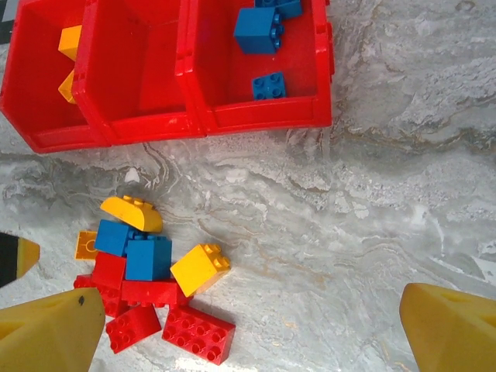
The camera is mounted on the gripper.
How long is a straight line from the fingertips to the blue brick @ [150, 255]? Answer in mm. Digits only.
223

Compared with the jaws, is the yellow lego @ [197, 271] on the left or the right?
left

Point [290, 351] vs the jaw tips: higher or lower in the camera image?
lower

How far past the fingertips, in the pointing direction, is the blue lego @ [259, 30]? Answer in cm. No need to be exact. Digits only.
26

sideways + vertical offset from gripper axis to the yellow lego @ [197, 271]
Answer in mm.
left 47 and down 114

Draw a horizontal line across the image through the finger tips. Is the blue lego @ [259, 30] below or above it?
above

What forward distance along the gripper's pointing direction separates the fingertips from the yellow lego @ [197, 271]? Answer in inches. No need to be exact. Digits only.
6

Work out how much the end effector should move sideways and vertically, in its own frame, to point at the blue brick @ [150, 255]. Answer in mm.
left 96 and down 113

